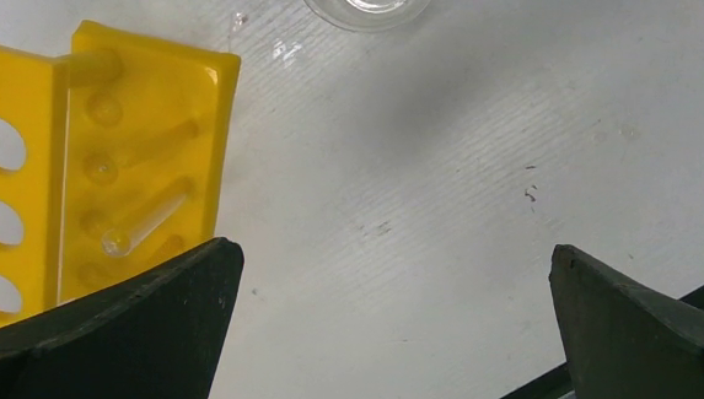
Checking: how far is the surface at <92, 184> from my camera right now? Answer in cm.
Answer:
Approximately 29.2 cm
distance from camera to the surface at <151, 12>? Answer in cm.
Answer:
Approximately 27.4 cm
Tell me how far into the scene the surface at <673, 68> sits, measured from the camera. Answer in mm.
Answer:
Approximately 256 mm
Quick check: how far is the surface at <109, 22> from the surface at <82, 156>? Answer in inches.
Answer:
Approximately 2.7 in
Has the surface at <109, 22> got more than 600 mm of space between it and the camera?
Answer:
No
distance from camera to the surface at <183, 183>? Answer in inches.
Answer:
Approximately 11.3 in
